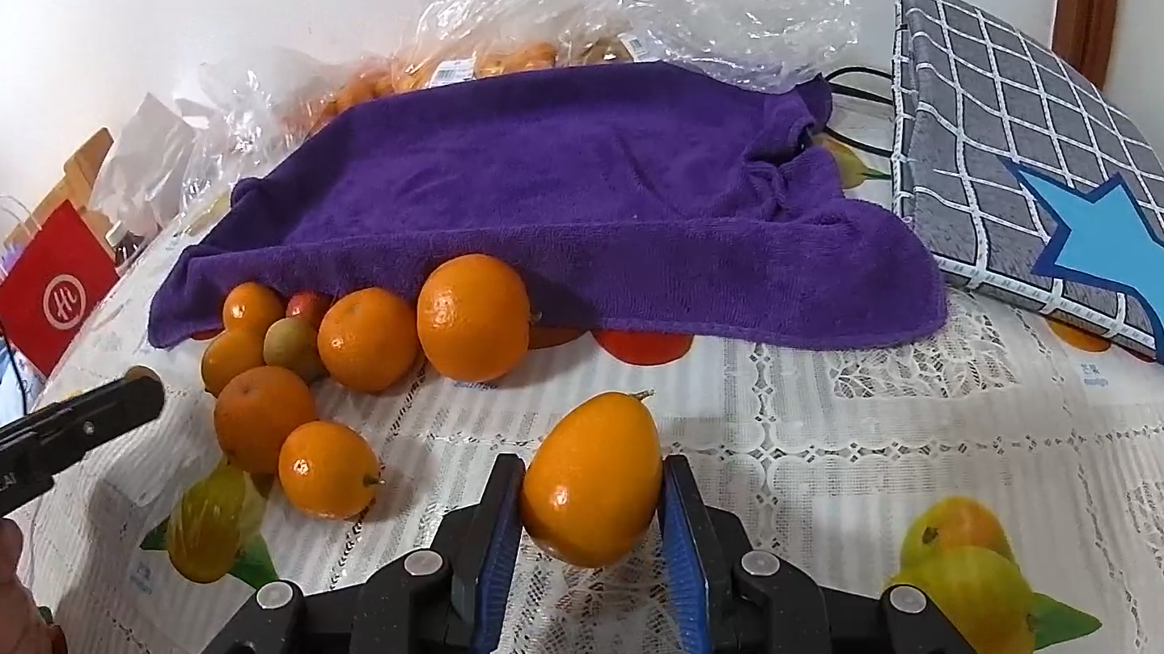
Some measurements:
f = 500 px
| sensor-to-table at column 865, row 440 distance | 13.3 cm |
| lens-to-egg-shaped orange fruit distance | 9.6 cm |
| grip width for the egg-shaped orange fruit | 2.8 cm |
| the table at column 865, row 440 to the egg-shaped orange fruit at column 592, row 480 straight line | 9.1 cm |
